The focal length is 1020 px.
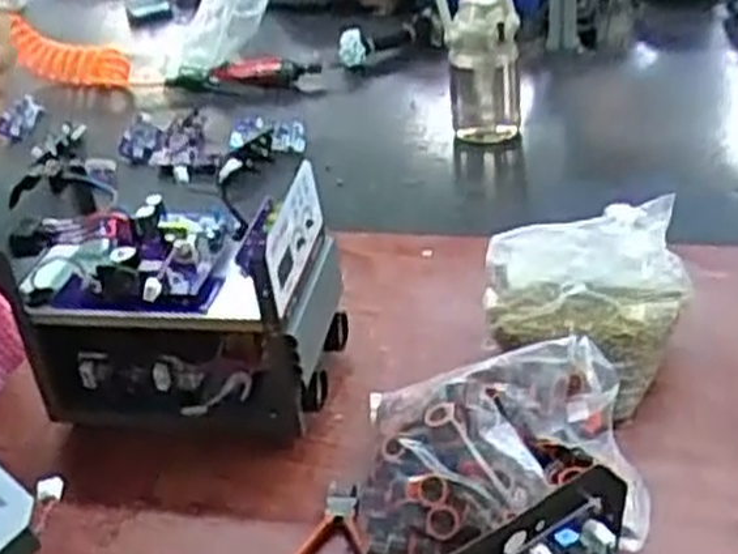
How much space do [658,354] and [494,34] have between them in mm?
718

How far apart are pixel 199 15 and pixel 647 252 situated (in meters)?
1.172

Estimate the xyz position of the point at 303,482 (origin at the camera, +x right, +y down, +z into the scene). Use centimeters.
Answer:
(-5.2, 16.5, 81.9)

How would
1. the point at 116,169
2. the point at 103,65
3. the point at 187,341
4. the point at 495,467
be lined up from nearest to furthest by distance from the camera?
the point at 495,467
the point at 187,341
the point at 116,169
the point at 103,65

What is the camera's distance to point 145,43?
6.357ft

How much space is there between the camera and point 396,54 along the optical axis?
1.802 meters

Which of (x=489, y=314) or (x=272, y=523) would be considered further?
(x=489, y=314)

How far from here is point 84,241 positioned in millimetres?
841

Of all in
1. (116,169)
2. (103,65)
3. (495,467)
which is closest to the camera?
(495,467)

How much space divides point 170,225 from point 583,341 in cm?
35.3

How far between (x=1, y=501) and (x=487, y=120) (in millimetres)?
1199

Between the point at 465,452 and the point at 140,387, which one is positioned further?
the point at 140,387

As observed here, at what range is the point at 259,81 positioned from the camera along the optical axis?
1638 mm

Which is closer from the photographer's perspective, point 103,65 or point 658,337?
point 658,337

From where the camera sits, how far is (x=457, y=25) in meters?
1.465

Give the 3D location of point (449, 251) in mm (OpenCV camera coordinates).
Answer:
(86, -27, 1088)

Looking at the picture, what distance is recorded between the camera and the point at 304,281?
84.3cm

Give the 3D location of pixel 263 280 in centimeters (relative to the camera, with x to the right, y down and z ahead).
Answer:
(-8.0, 0.2, 77.2)

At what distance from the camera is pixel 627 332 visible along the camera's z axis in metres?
0.876

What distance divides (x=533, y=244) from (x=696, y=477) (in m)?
0.231

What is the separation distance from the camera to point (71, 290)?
0.831 m

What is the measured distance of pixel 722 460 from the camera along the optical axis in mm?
815

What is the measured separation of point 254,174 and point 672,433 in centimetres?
74.2
